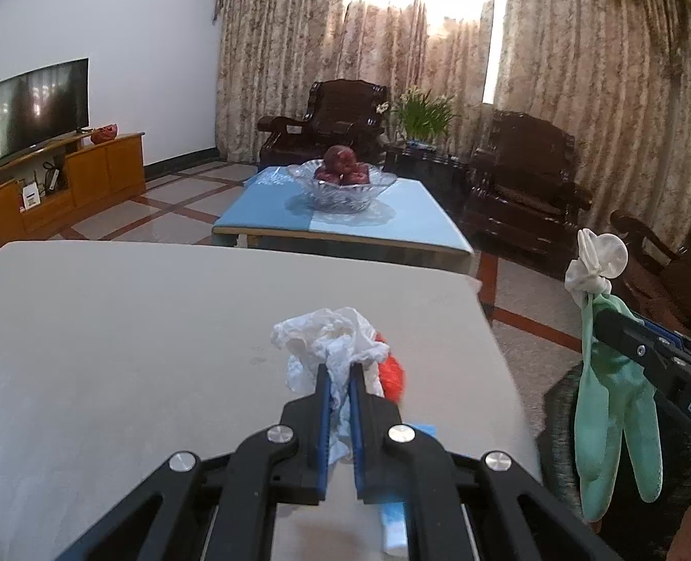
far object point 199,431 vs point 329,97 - point 329,97
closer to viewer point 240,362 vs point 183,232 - point 240,362
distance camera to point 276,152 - 2.28 m
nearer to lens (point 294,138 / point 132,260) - point 132,260
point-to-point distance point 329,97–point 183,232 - 1.77 m
